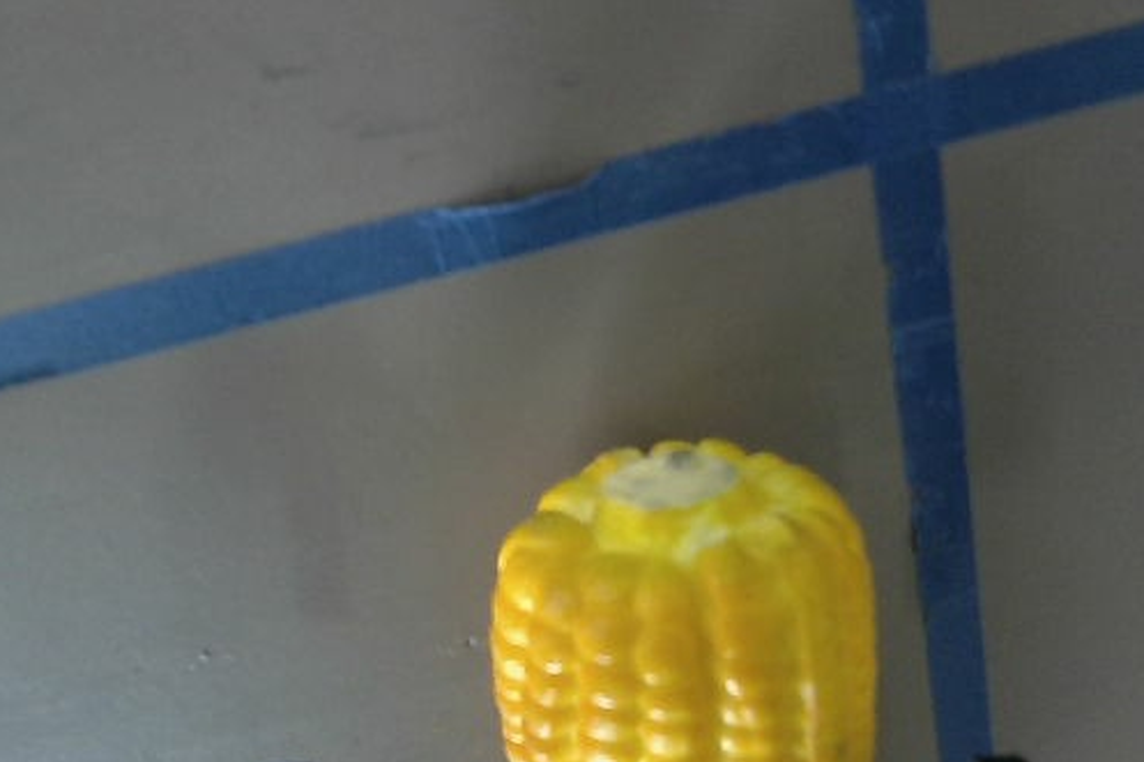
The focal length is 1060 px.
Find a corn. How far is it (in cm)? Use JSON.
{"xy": [684, 620], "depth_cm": 12.3}
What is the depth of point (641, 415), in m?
0.159
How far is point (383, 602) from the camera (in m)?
0.166
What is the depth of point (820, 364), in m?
0.159
